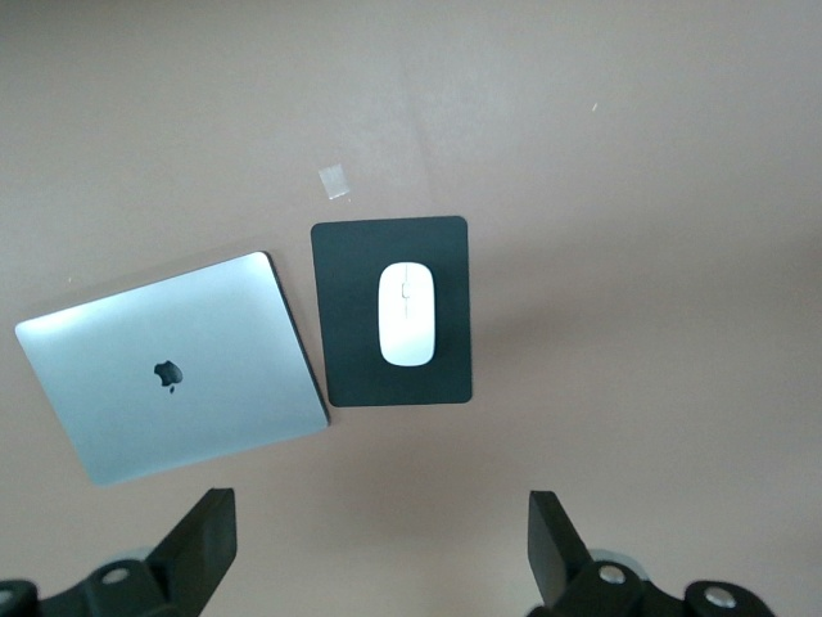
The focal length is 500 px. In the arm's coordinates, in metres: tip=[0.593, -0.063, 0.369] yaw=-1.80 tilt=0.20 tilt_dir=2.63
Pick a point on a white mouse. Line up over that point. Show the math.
White mouse: pixel (406, 282)
Going straight down, the gripper lands at: (423, 279)
Offset right in the image ≈ -0.017 m
Offset up in the image ≈ -0.001 m
Image right, in the arm's axes = (cos(yaw), sin(yaw)) = (cos(-1.80), sin(-1.80)) = (-0.227, -0.974)
Image up, in the arm's axes = (-sin(yaw), cos(yaw)) = (0.974, -0.227)
Move = offset right × image right + offset up × image up = -0.017 × (-0.227, -0.974) + (-0.001) × (0.974, -0.227) = (0.003, 0.017) m
Goal = tip + move = (0.593, -0.063) + (0.003, 0.017) = (0.596, -0.046) m
Length of the move = √(0.003² + 0.017²) = 0.017 m
Lined up already (within 0.02 m)? 0.017 < 0.02, so yes
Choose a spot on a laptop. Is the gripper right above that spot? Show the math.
Laptop: pixel (184, 369)
Going straight down, the gripper lands at: (423, 279)
Offset right in the image ≈ -0.262 m
Offset up in the image ≈ -0.096 m
Image right, in the arm's axes = (cos(yaw), sin(yaw)) = (cos(-1.80), sin(-1.80)) = (-0.227, -0.974)
Image up, in the arm's axes = (-sin(yaw), cos(yaw)) = (0.974, -0.227)
Move = offset right × image right + offset up × image up = -0.262 × (-0.227, -0.974) + (-0.096) × (0.974, -0.227) = (-0.034, 0.277) m
Goal = tip + move = (0.593, -0.063) + (-0.034, 0.277) = (0.559, 0.214) m
Length of the move = √((-0.034)² + 0.277²) = 0.279 m
Lined up (within 0.02 m)? 0.279 ≥ 0.02, so no
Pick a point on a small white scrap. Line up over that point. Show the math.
Small white scrap: pixel (332, 176)
Going straight down, the gripper lands at: (423, 279)
Offset right in the image ≈ -0.092 m
Offset up in the image ≈ 0.102 m
Image right, in the arm's axes = (cos(yaw), sin(yaw)) = (cos(-1.80), sin(-1.80)) = (-0.227, -0.974)
Image up, in the arm's axes = (-sin(yaw), cos(yaw)) = (0.974, -0.227)
Move = offset right × image right + offset up × image up = -0.092 × (-0.227, -0.974) + 0.102 × (0.974, -0.227) = (0.120, 0.066) m
Goal = tip + move = (0.593, -0.063) + (0.120, 0.066) = (0.713, 0.003) m
Length of the move = √(0.120² + 0.066²) = 0.137 m
Lined up already (within 0.02 m)? 0.137 ≥ 0.02, so no
